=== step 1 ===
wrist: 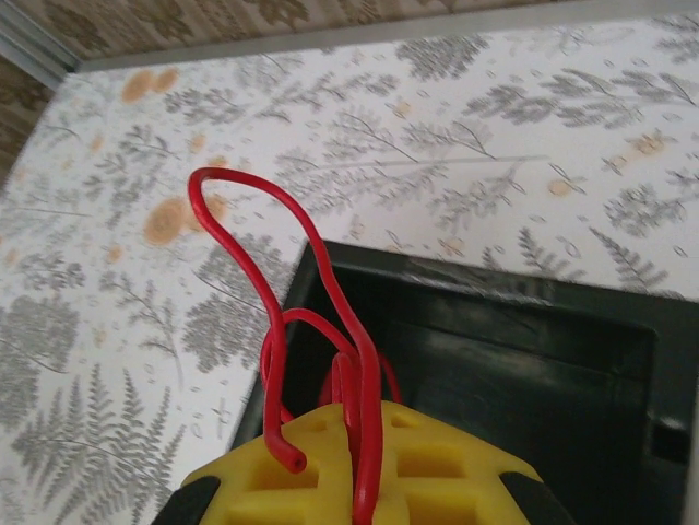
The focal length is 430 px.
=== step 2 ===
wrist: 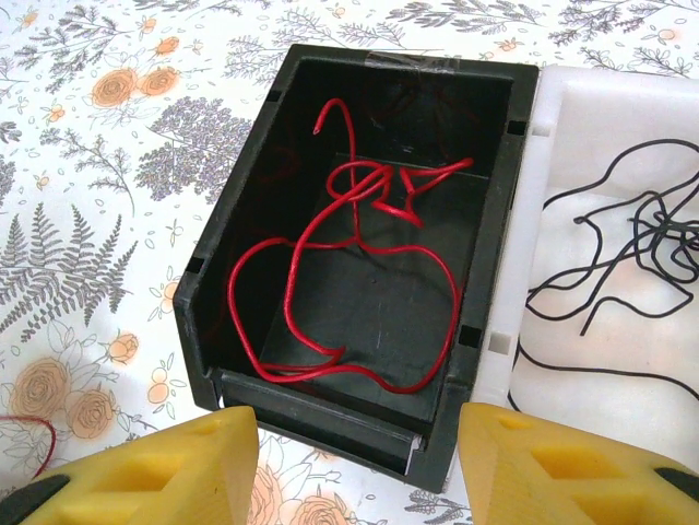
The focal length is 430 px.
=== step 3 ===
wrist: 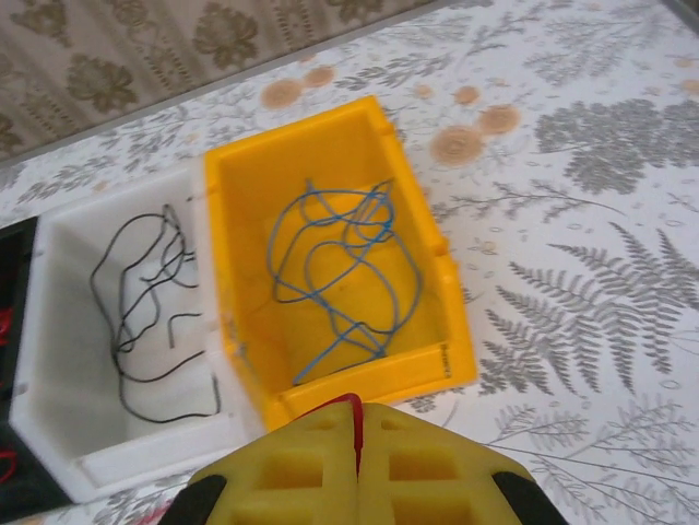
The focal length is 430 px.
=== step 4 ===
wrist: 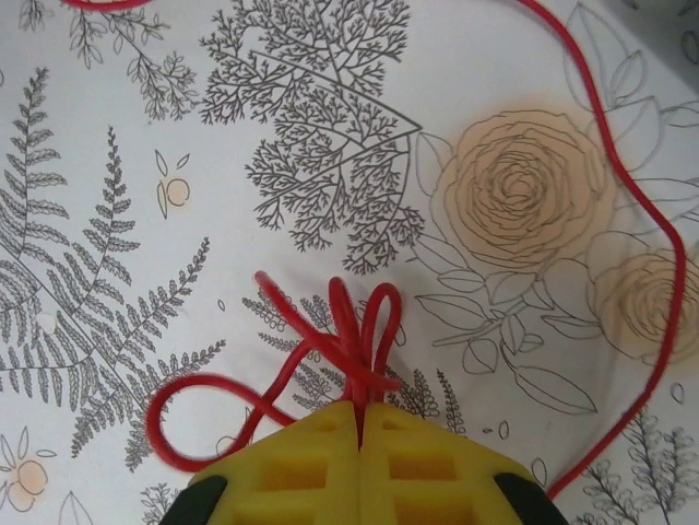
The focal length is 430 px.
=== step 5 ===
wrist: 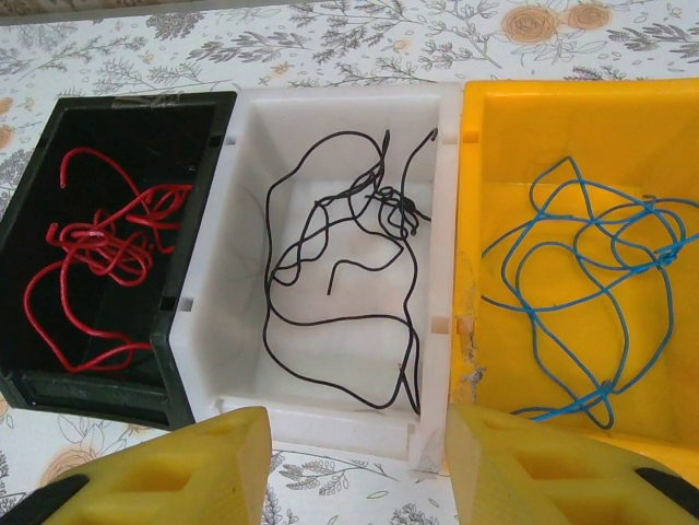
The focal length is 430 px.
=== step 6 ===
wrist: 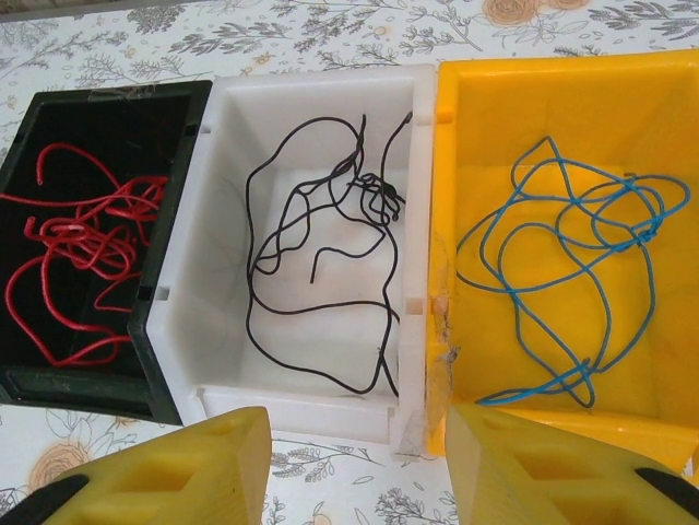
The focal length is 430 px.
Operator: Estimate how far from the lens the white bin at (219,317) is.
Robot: 22.4 centimeters
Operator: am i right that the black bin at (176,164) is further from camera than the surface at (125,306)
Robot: nope
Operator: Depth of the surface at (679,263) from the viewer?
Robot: 19.3 centimeters
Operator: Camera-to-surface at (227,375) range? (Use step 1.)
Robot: 24.6 centimeters
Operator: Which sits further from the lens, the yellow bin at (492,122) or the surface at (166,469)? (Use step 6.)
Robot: the yellow bin at (492,122)
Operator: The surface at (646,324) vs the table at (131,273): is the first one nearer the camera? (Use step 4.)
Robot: yep
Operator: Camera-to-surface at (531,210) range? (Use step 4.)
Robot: 10.2 centimeters
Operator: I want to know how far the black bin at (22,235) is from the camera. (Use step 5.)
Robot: 23.2 centimeters
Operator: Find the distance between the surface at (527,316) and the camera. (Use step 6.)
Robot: 22.9 centimeters
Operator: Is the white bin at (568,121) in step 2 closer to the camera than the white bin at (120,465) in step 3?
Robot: yep
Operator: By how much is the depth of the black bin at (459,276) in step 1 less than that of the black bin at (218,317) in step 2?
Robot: 6.1 centimeters
